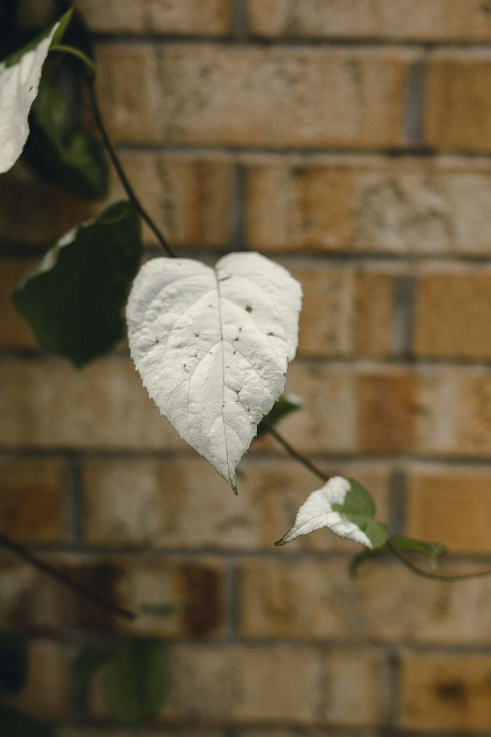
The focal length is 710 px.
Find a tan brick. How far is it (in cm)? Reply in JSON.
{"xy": [255, 95], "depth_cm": 46.7}
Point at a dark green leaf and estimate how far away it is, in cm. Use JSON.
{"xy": [84, 286], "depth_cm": 40.1}
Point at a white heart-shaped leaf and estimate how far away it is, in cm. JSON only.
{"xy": [215, 346], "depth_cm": 29.2}
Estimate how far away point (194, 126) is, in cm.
47.3
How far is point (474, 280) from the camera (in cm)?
48.6
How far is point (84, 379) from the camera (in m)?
0.500
